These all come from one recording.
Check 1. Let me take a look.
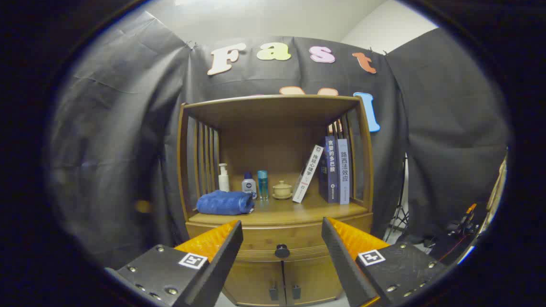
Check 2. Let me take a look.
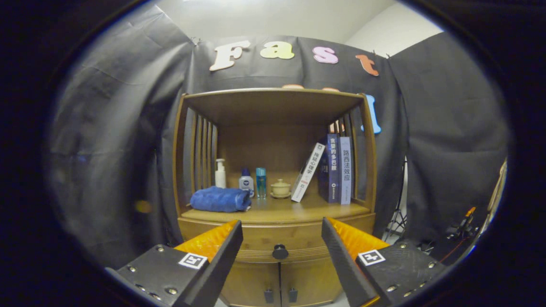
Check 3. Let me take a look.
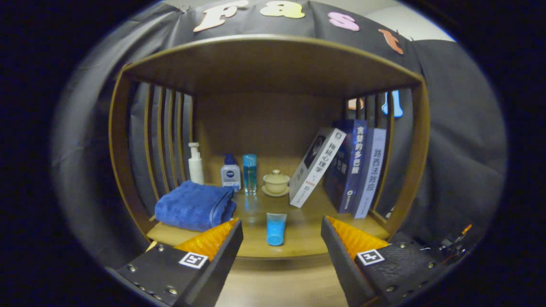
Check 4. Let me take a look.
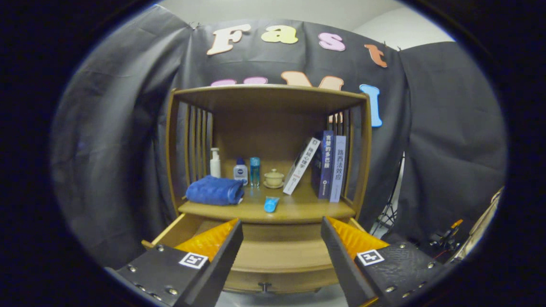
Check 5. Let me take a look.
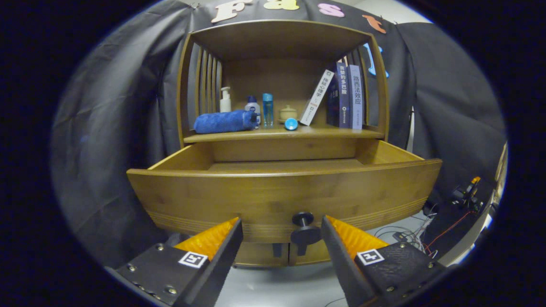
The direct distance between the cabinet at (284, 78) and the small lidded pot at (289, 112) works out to 0.217 m.
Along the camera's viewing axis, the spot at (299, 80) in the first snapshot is 0.807 m out.
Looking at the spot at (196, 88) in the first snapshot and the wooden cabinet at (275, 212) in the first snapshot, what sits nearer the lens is the wooden cabinet at (275, 212) in the first snapshot.
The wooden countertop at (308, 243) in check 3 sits 0.249 m from the camera.
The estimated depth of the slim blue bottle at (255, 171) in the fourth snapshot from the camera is 0.638 m.
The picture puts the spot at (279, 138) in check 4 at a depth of 0.710 m.
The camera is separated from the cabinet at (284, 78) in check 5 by 0.630 m.
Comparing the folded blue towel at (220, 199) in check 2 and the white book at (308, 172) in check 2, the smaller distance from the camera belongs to the folded blue towel.
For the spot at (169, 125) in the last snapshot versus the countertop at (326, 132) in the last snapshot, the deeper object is the spot at (169, 125) in the last snapshot.
